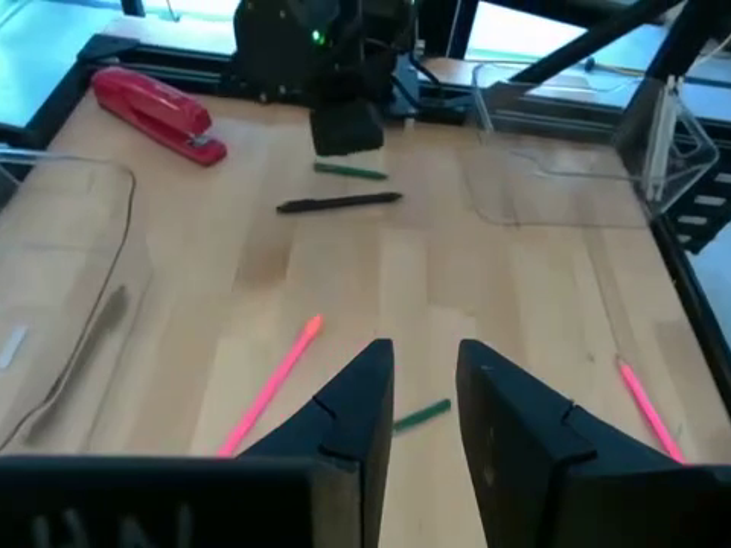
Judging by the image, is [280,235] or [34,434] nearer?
[34,434]

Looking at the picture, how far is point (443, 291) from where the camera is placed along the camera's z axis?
50.1 cm

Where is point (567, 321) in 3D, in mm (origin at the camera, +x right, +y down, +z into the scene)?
(205, 49, 491)

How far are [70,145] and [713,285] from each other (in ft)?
6.32

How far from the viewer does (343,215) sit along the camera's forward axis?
553mm

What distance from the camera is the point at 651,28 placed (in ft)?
2.00

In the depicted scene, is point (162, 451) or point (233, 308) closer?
point (162, 451)

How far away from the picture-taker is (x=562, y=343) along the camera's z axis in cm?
47.5

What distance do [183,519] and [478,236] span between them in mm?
540

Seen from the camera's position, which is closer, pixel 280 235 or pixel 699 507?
pixel 699 507

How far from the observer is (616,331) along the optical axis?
1.610 ft

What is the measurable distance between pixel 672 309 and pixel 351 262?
34.9cm

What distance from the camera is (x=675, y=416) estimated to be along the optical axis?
438 mm

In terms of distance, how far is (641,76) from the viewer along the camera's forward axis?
2.099 feet

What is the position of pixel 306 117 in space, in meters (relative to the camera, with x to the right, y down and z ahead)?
(-0.077, -0.207, 0.658)

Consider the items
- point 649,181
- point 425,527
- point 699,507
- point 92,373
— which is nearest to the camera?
point 699,507

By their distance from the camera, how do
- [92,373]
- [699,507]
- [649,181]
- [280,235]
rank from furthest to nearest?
[649,181]
[280,235]
[92,373]
[699,507]

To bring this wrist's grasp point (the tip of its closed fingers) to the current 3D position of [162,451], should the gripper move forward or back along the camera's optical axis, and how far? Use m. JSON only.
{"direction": "forward", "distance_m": 0.270}

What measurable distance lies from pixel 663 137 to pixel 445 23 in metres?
0.51

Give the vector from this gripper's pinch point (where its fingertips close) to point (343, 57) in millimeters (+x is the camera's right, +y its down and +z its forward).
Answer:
(-33, -210, 324)

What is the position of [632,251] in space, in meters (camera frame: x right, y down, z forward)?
(0.313, -0.026, 0.564)

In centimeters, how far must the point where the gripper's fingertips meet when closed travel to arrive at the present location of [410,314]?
37.2

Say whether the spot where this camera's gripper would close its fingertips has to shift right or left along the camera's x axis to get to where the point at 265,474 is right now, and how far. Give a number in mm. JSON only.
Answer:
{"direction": "left", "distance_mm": 21}

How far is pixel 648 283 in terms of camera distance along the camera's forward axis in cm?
53.6

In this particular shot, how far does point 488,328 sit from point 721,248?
71.52 inches

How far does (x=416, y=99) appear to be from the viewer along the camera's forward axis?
669 mm

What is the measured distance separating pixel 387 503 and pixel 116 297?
0.30m
